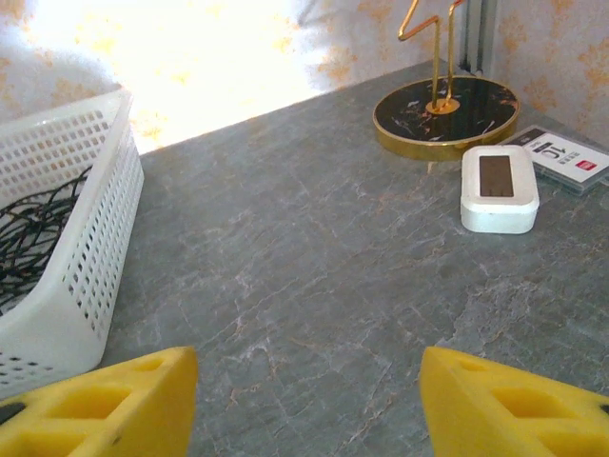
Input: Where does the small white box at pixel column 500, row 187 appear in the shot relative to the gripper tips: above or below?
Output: The small white box at pixel column 500, row 187 appears above the gripper tips in the shot.
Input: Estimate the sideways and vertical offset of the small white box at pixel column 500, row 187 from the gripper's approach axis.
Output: It's 15.3cm to the right and 3.0cm down.
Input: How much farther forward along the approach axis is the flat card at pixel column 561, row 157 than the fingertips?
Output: 25.1cm more.
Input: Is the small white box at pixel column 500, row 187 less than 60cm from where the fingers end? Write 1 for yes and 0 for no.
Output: 1
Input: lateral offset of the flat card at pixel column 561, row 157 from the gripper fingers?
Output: It's 22.4cm to the right.
